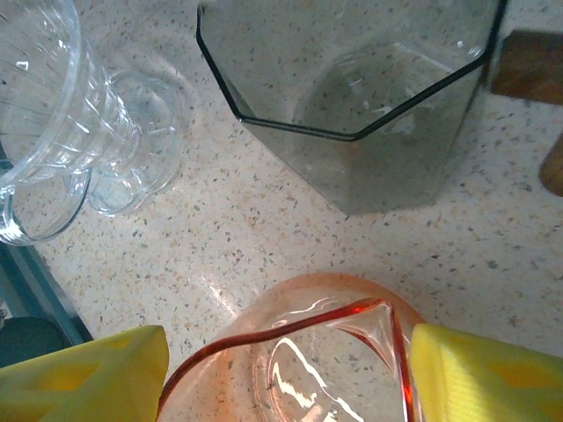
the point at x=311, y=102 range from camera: 0.190 meters.
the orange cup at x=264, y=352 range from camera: 0.176 meters.
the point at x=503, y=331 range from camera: 0.143 meters.
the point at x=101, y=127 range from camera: 0.170 meters.
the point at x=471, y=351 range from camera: 0.072 meters.
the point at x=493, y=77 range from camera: 0.089 meters.
